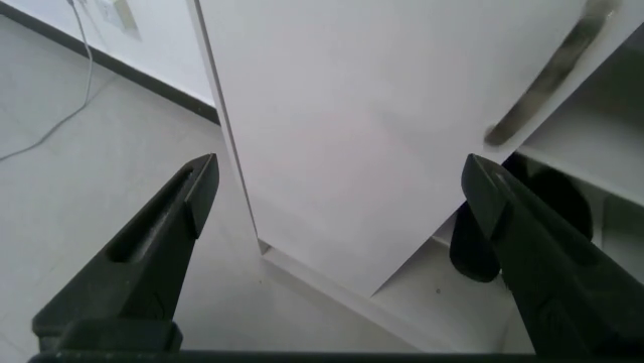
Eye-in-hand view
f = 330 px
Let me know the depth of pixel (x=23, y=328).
Pixel (x=23, y=328) lies at roughly 54.4 cm from the camera.
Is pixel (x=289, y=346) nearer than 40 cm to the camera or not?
No
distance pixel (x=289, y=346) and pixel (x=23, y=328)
A straight line from pixel (x=289, y=346) to pixel (x=23, y=328) would be 44.4 cm long.
